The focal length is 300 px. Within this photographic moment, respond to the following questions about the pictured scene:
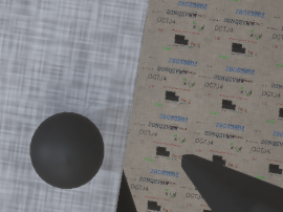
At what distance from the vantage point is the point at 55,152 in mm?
199

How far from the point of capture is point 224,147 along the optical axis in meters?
1.146

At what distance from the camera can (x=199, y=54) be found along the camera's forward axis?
42.62 inches

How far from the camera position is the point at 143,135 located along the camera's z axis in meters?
1.089

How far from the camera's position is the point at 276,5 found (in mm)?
1105

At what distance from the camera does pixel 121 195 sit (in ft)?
2.267

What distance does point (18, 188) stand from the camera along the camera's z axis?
0.253m

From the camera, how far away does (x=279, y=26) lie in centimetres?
111.8

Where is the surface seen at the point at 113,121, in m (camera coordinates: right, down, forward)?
(-0.025, 0.013, 0.259)

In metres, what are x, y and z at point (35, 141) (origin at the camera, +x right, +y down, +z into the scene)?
(-0.075, 0.025, 0.206)

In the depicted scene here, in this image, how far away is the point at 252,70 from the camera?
1.124m
